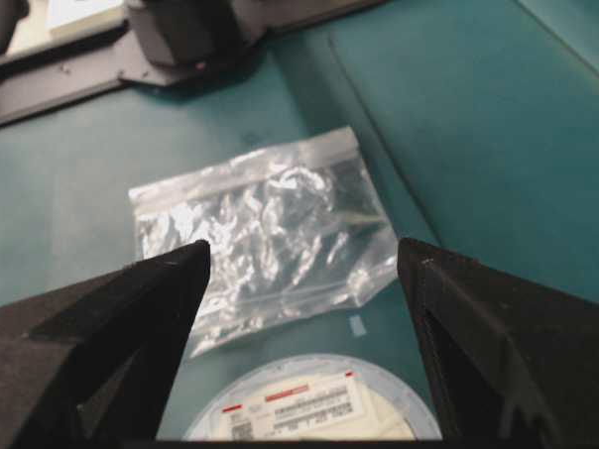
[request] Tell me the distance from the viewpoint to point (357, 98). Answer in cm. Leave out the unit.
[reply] 66.2
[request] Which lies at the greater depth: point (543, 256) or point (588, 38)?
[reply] point (588, 38)
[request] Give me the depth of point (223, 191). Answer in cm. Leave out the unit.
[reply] 60.6
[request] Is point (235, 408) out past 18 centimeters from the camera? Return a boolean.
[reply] true
